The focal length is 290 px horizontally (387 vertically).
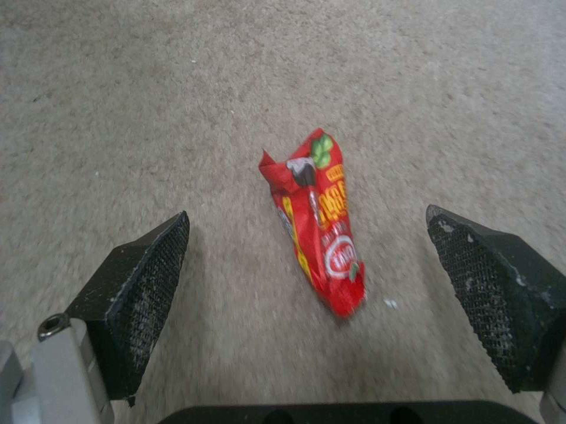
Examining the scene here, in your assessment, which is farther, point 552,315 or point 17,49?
point 17,49

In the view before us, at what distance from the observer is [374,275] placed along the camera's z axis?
0.134 m

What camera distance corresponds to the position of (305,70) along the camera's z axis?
184 millimetres

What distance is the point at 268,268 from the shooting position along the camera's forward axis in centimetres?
13.0

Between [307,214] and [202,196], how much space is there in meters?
0.054

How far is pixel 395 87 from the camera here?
186 millimetres

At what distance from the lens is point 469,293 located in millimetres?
98

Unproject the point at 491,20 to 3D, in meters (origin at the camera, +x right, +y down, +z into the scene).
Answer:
(0.164, -0.114, 0.228)

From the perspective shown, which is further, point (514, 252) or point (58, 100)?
point (58, 100)

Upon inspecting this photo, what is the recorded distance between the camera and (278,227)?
0.456ft

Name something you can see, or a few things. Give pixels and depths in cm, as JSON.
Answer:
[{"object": "small red wrapper", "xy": [318, 224], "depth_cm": 12.1}]

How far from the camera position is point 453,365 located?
0.121 metres

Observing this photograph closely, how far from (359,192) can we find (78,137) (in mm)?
147

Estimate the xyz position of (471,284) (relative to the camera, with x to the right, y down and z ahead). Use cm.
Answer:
(6.3, 1.8, 9.6)

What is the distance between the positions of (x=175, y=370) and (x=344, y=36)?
0.185 m

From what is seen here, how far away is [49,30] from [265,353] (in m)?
0.194

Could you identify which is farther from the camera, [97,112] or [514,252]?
[97,112]

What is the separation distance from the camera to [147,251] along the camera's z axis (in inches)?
3.62
